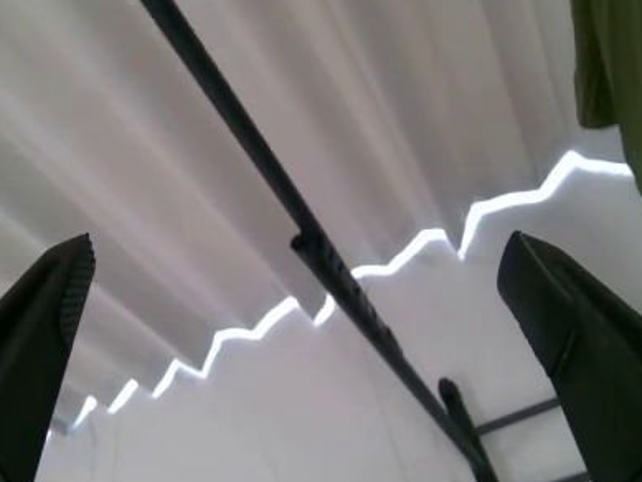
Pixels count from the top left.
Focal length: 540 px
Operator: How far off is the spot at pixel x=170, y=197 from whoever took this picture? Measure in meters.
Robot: 1.17 m
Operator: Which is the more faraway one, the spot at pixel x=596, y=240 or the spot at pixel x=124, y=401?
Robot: the spot at pixel x=124, y=401
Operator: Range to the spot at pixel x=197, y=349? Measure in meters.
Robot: 1.48 m
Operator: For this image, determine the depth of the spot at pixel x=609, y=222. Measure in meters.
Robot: 1.27 m
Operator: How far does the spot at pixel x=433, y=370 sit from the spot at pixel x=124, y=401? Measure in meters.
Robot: 0.94 m
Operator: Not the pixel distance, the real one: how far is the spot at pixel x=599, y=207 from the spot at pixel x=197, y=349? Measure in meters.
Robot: 1.07 m
